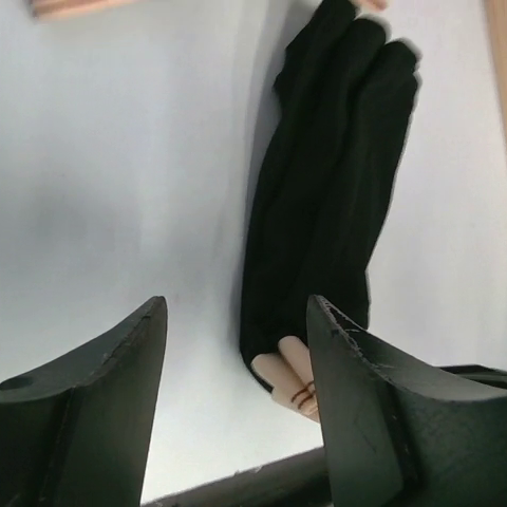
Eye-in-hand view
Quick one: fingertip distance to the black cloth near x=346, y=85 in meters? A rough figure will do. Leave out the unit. 0.13
